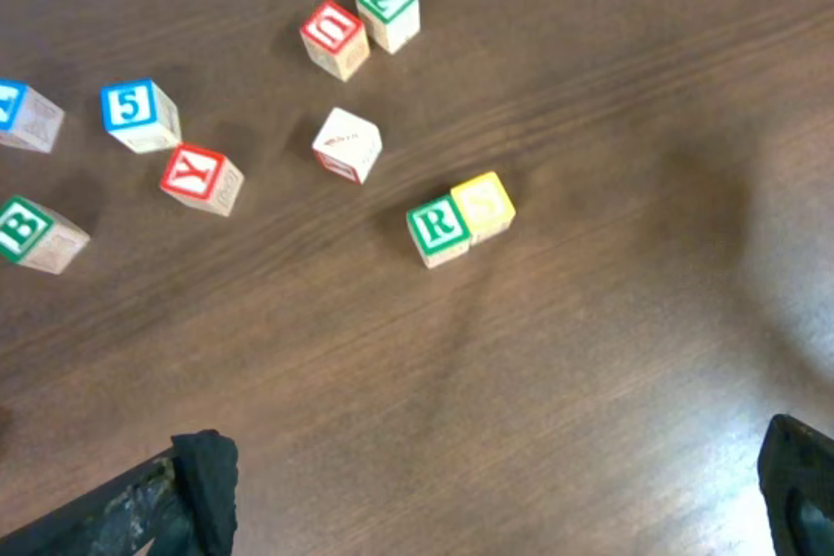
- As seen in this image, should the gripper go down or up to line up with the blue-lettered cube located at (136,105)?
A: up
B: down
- A
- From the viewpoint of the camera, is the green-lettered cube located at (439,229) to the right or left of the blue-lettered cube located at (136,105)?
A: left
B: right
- B
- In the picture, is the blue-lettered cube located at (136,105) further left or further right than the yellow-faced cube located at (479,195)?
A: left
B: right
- A
